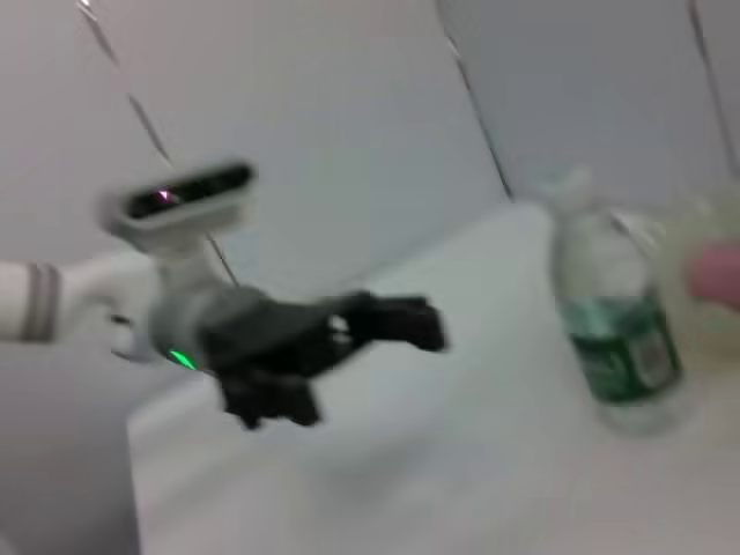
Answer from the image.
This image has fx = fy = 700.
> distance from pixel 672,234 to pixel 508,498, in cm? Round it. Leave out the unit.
29
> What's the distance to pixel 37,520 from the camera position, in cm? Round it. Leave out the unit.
88
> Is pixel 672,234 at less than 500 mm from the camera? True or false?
False.
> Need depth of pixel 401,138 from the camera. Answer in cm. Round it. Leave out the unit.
95
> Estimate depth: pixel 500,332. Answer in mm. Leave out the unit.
672
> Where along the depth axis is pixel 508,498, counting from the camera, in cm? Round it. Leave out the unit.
45
